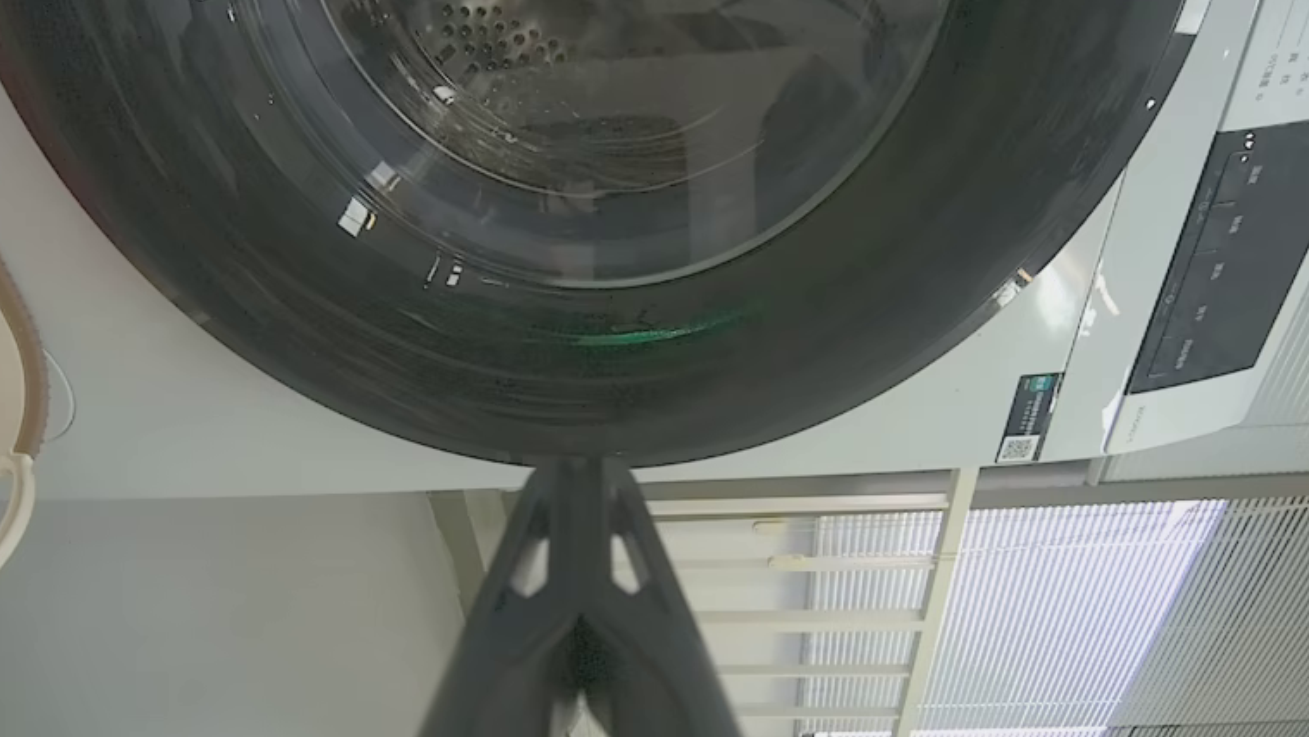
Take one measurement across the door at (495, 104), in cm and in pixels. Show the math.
Real size ≈ 46.6 cm
Opposite edges: (16, 104), (1156, 104)
Size in the image = 1156 - 16 = 1140 px
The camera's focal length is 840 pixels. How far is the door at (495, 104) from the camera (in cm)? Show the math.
Depth = focal length × real size / size in the image = 840 × 46.6 / 1140 = 34.3 cm
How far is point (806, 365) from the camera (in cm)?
41.1
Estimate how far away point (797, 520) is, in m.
1.92
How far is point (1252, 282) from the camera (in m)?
0.43
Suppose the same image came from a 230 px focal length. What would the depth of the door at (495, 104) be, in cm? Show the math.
Depth = focal length × real size / size in the image = 230 × 46.6 / 1140 = 9.4 cm
